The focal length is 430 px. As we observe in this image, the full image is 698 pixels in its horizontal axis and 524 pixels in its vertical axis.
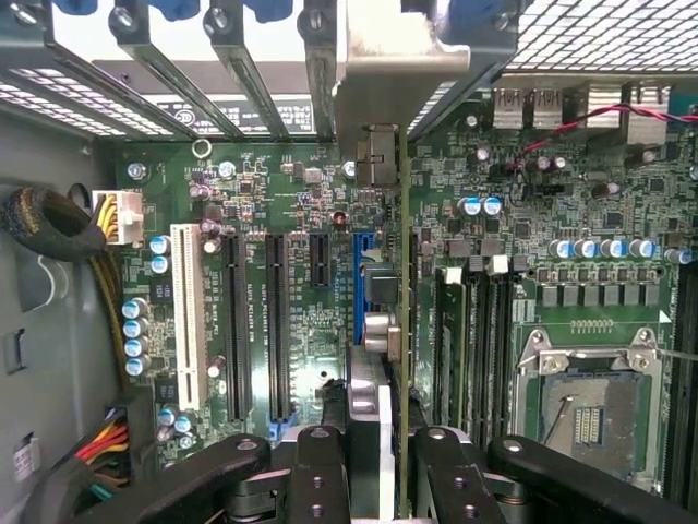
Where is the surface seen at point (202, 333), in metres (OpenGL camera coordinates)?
(-0.069, -0.031, -0.202)

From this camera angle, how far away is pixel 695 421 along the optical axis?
0.220 m

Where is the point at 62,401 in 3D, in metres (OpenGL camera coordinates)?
(-0.115, -0.054, -0.171)

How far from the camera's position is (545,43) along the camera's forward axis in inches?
5.42

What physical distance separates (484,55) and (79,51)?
0.308ft

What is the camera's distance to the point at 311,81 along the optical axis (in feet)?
0.404

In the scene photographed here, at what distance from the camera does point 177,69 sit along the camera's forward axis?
11.1 centimetres

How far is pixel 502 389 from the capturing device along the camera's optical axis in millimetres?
214

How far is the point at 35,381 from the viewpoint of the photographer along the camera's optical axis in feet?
0.512

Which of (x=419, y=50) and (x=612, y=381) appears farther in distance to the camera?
(x=612, y=381)

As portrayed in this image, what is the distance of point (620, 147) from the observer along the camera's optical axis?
0.197 meters

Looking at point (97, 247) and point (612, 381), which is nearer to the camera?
point (97, 247)

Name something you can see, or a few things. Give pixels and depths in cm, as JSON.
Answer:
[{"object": "gpu", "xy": [402, 317], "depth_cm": 12.4}]

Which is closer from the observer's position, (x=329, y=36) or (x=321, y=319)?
(x=329, y=36)

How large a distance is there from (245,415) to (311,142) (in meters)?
0.135

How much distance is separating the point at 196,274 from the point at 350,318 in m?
0.075

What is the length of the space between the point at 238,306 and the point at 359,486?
116mm

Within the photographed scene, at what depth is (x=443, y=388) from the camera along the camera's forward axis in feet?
0.699
